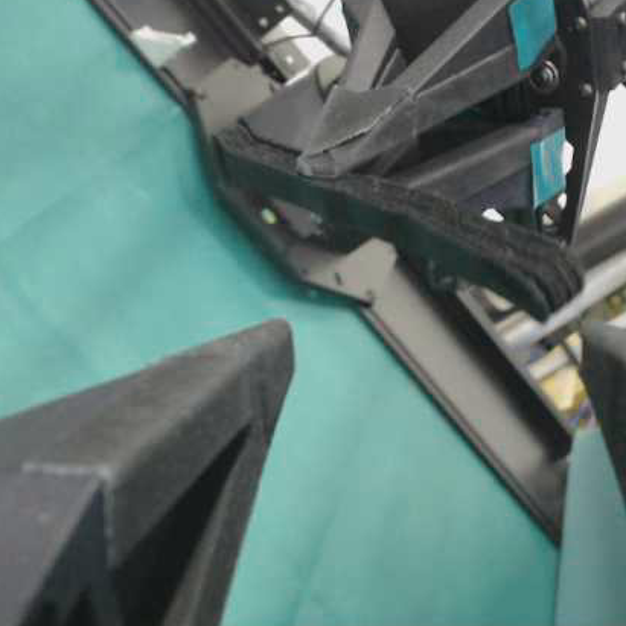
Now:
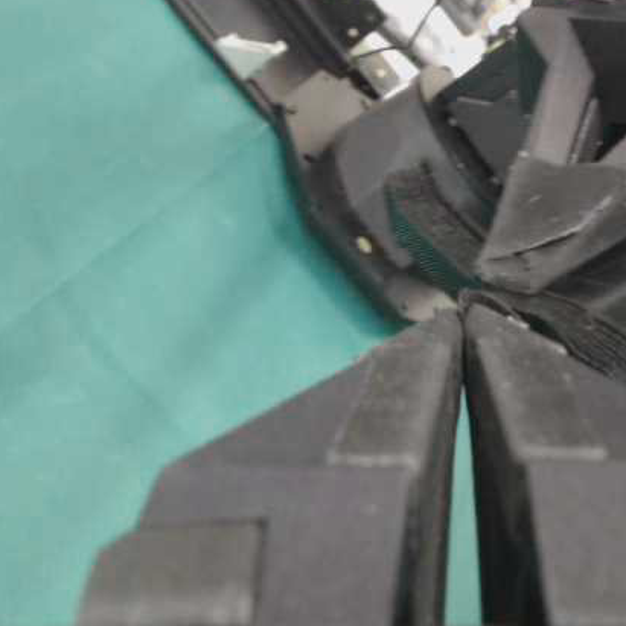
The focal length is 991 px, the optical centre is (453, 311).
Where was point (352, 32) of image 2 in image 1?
[263, 21]
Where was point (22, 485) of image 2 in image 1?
out of view
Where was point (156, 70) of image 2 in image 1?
[75, 60]
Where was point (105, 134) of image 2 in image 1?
[29, 118]
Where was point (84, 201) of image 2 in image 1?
[11, 177]
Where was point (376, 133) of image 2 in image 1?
[279, 116]
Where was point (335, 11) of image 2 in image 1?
[246, 1]
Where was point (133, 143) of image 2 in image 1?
[54, 126]
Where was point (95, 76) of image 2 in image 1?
[19, 67]
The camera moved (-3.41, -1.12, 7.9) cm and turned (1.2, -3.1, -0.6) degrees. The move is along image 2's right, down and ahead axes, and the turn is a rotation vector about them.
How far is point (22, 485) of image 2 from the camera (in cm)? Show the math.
In image 1: out of view, so can't triangulate
Depth by eye ≈ 34.3 cm
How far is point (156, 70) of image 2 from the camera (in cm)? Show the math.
In image 1: (75, 60)
Lens distortion: small
With the camera's turn undone = (75, 60) rotated by (-1.2, 3.1, 0.6) degrees = (139, 83)
Shift in x = 139 - 156 = -17 px
Pixels from centre = 139 - 453 = -314 px
Depth = (focal length · move right - pixels from centre · move ahead) / shift = (991 · (-3.41) - (-314) · 7.9) / (-17) = (-3379.31 - (-2480.6)) / (-17) = -898.71 / (-17) = 52.9 cm
